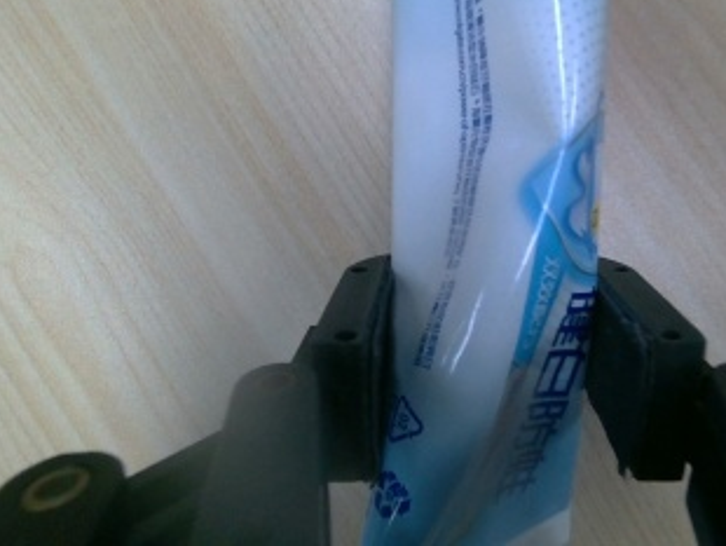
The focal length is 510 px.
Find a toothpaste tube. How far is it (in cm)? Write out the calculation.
Location: (500, 43)
Opposite edges: (393, 258), (594, 269)
Apparent span = sqrt((594 - 393)^2 + (269 - 258)^2) = 201 px
Actual span: about 3.2 cm
Distance = focal length * actual span / apparent span = 510 * 3.2 / 201 = 8.1 cm
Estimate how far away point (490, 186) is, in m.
0.075
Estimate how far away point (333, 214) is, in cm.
11.0
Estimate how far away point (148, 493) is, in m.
0.058
